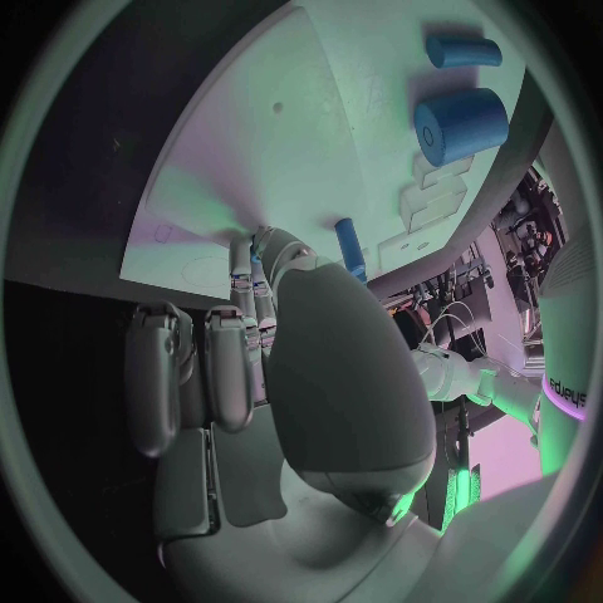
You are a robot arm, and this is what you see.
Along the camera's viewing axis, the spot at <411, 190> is 124 mm out.
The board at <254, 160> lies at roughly 76 mm from the camera.
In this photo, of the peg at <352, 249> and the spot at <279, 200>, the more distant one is the peg at <352, 249>.
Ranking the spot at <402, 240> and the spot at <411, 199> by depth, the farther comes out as the spot at <402, 240>.
